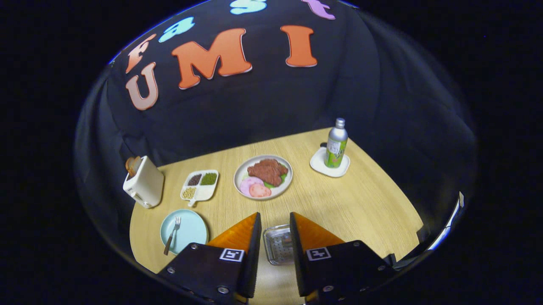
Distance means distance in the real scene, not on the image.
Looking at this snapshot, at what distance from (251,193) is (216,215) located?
0.143m

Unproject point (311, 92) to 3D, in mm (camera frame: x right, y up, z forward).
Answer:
(175, 358, 577)

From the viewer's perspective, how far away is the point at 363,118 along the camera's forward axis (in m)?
0.712

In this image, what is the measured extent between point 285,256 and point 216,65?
0.782 meters

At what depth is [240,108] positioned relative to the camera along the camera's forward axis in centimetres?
59.8

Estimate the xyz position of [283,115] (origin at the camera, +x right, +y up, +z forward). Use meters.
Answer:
(0.044, 0.238, 0.661)

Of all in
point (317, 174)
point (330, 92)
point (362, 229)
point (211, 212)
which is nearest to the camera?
point (362, 229)

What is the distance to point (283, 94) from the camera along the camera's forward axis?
1.886 ft

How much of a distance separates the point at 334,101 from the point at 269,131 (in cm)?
39.3

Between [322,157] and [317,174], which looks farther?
[322,157]

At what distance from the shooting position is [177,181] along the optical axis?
528 millimetres

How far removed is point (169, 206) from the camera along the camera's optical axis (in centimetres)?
40.9

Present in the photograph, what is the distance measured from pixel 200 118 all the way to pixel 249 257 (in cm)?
70.2

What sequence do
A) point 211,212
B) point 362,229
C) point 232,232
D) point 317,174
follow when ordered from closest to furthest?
point 232,232 < point 362,229 < point 211,212 < point 317,174

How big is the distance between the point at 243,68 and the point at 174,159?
2.512ft

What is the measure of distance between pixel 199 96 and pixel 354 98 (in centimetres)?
79.6

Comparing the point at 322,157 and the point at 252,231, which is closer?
the point at 252,231

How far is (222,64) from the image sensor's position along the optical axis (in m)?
0.424

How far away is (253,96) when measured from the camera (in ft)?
1.854

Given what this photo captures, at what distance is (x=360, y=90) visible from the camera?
22.35 inches

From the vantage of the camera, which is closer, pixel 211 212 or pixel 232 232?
pixel 232 232

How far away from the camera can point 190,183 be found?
0.495 meters

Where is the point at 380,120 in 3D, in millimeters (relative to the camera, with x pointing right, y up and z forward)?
(653, 267, 647)
